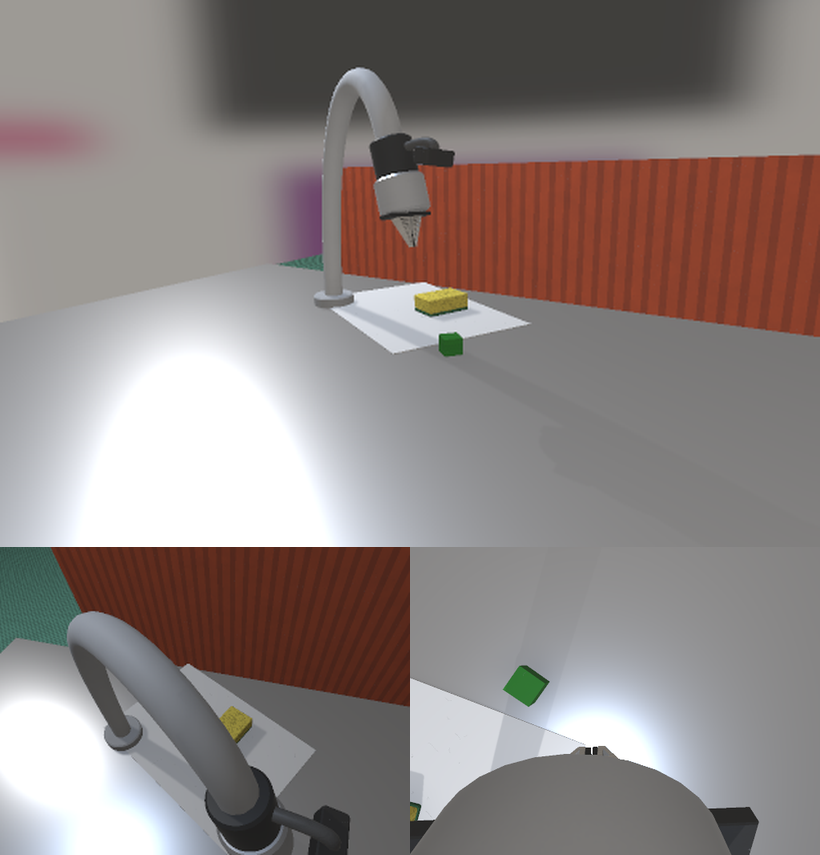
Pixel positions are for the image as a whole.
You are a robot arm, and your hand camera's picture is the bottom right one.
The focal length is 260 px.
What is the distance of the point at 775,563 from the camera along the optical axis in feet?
0.971

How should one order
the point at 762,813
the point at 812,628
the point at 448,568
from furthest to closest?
1. the point at 762,813
2. the point at 812,628
3. the point at 448,568

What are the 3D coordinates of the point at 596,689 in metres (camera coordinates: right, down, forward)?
(-0.021, -0.014, 0.301)

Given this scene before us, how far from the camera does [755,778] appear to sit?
1.097 ft

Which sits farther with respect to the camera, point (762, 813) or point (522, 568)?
point (762, 813)

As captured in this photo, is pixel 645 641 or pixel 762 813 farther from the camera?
pixel 762 813

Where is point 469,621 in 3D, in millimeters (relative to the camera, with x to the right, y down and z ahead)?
(-159, -86, 279)

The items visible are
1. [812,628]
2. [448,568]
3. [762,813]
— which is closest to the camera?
[448,568]

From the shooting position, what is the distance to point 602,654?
0.296 m

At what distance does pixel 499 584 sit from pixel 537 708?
141mm

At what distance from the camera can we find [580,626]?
0.949 feet

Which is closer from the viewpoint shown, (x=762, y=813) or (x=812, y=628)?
(x=812, y=628)

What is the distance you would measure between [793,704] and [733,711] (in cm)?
7.8

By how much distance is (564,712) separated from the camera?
0.991ft

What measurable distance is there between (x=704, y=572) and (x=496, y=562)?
0.752ft

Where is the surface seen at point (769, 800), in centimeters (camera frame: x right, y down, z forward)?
(20.5, 13.3, 34.1)

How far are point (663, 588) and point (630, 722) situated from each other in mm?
159

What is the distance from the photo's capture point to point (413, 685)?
0.927 ft

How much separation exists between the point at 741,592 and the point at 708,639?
6.5 cm

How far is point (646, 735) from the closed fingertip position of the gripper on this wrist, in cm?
20.3

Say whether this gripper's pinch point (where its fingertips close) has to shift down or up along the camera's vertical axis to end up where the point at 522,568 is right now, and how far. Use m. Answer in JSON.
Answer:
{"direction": "up", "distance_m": 0.166}

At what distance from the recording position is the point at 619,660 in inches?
11.74

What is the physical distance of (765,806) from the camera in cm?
34.2

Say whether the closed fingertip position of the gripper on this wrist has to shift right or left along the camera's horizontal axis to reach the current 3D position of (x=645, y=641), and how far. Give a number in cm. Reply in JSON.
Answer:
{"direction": "right", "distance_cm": 4.6}

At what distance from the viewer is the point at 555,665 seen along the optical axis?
293mm

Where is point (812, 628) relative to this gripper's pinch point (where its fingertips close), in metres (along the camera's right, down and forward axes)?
(0.250, -0.111, 0.192)

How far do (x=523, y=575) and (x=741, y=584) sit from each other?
0.246 metres
